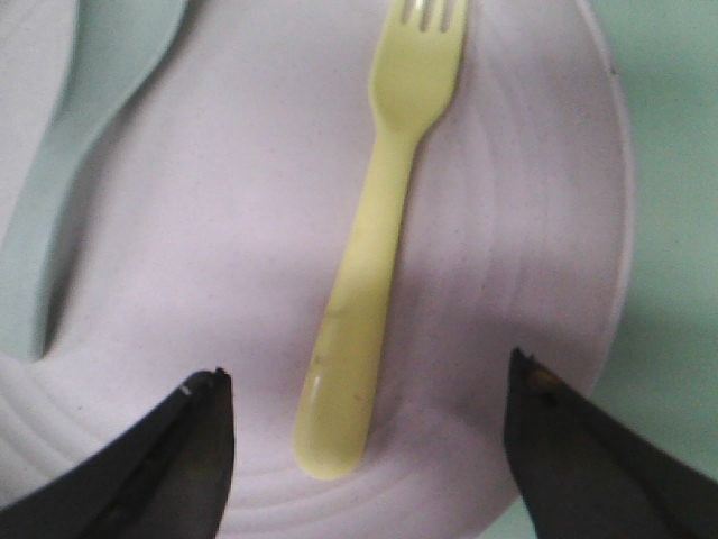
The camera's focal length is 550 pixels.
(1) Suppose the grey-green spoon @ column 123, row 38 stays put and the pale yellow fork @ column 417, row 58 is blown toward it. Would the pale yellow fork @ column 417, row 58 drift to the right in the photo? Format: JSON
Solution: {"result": "no"}
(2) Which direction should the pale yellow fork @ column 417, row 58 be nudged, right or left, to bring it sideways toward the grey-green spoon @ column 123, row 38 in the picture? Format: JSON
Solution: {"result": "left"}
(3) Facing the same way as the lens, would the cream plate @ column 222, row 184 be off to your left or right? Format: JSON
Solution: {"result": "left"}
